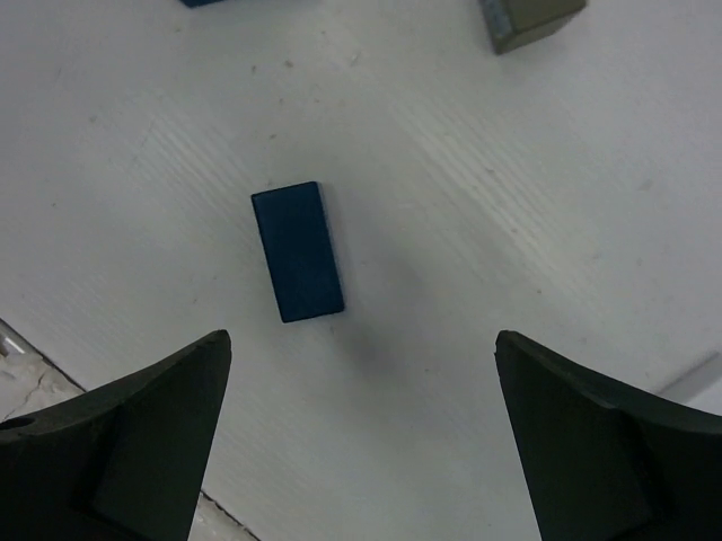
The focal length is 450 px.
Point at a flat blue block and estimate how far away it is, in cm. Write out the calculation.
Location: (298, 251)
Opposite edges: (284, 188), (313, 317)
Span in pixels = √((313 - 284)² + (317 - 188)²) = 132 px
Physical span ≈ 5.9 cm
Distance = focal length · physical span / span in pixels = 450 · 5.9 / 132 = 20.1 cm
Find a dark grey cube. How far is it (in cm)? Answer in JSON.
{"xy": [530, 20], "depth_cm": 16.2}
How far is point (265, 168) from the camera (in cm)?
20.3
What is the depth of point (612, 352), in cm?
21.4
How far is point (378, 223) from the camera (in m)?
0.206
